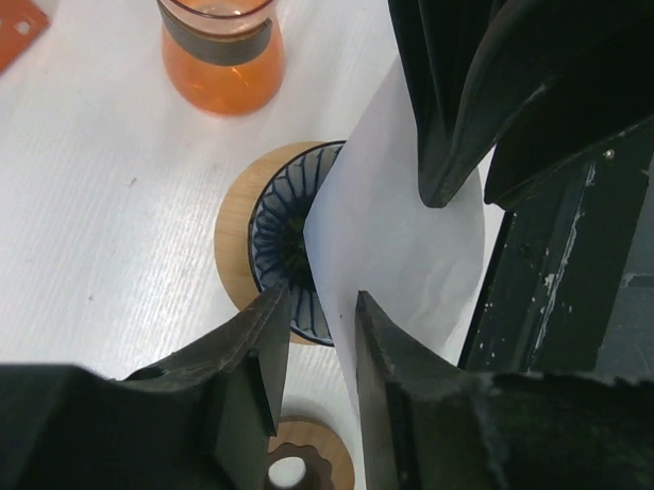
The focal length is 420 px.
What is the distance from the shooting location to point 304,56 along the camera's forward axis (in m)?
0.339

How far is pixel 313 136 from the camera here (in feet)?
1.115

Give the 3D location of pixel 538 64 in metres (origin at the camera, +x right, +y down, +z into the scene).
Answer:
(0.043, -0.036, 0.083)

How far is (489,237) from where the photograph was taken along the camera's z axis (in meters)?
0.373

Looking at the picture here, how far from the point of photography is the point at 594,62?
110 millimetres

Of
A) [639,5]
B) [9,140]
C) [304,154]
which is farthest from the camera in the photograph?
[9,140]

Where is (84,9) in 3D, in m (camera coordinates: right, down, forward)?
(-0.177, -0.173, 0.305)

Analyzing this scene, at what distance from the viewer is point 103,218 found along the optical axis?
0.307 meters

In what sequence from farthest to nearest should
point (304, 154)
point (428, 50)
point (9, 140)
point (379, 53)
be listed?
point (379, 53) > point (9, 140) > point (304, 154) > point (428, 50)

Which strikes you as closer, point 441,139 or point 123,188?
point 441,139

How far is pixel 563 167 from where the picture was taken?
12.9 cm

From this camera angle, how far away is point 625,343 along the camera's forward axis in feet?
1.308

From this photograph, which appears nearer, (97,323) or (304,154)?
(304,154)

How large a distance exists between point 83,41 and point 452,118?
306mm

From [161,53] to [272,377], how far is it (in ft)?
0.974

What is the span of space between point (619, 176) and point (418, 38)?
0.379m

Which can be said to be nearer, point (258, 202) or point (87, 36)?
point (258, 202)

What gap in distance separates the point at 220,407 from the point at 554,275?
39.6 cm

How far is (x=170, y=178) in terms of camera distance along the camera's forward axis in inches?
12.47

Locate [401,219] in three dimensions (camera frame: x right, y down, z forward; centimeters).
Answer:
(2.7, -0.9, 15.2)

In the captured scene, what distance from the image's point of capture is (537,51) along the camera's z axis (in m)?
0.079

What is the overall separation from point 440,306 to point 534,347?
274 mm

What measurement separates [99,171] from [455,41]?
28.2 centimetres
